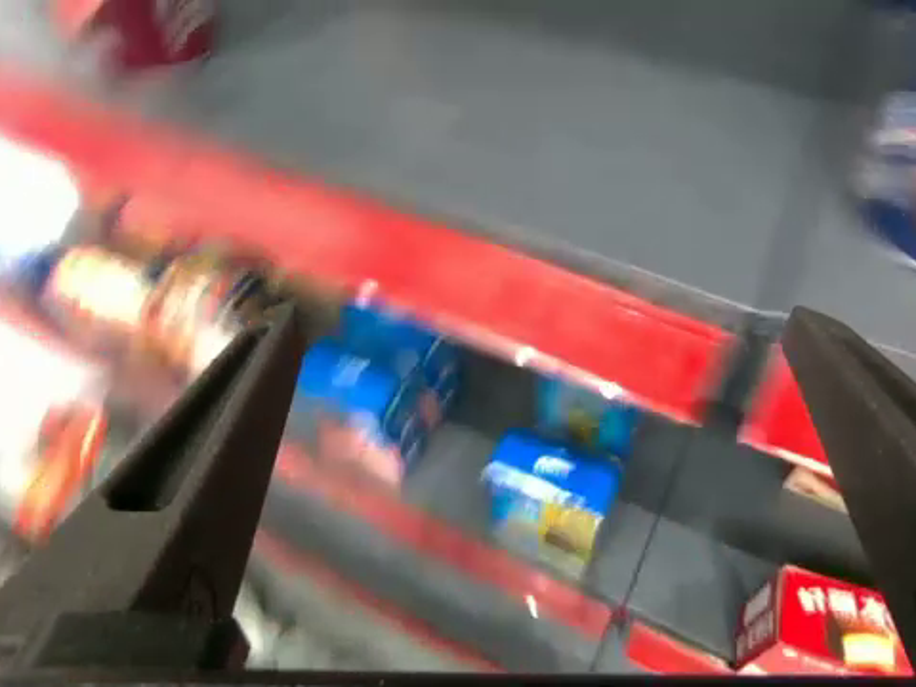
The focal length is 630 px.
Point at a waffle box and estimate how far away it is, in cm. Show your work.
Location: (552, 483)
Opposite edges: (483, 473), (602, 521)
Size in pixels = √((602 - 483)² + (521 - 473)²) = 128 px
Real size ≈ 9.4 cm
Depth = focal length × real size / size in pixels = 630 × 9.4 / 128 = 46.3 cm
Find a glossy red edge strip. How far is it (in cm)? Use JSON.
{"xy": [510, 302], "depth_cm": 24.5}
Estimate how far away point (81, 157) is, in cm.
31.9
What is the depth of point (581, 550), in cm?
50.4
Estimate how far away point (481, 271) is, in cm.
24.6
